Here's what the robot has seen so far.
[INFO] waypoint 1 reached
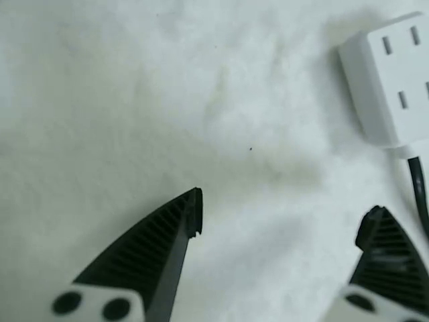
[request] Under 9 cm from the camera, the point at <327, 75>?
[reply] no
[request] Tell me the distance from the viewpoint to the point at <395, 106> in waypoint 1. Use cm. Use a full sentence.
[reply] Relative to the camera, the point at <395, 106> in waypoint 1 sits at a depth of 12.5 cm.
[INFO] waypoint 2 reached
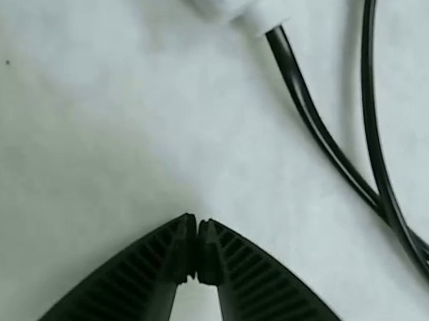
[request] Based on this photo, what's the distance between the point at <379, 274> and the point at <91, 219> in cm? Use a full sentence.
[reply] distance from the point at <379, 274> to the point at <91, 219> is roughly 10.0 cm
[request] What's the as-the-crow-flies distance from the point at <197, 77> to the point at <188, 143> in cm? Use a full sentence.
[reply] The point at <197, 77> and the point at <188, 143> are 2.1 cm apart.
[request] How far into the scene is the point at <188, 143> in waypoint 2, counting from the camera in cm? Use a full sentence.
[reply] The point at <188, 143> in waypoint 2 has a depth from the camera of 13.3 cm.
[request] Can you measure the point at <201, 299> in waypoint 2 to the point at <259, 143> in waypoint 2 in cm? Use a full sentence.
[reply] The point at <201, 299> in waypoint 2 and the point at <259, 143> in waypoint 2 sit about 5.4 cm from each other.
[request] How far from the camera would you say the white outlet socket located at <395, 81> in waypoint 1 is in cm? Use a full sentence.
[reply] Relative to the camera, the white outlet socket located at <395, 81> in waypoint 1 sits at a depth of 12.5 cm.
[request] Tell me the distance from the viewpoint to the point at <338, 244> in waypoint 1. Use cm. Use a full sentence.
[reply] The point at <338, 244> in waypoint 1 lies at roughly 14.6 cm from the camera.
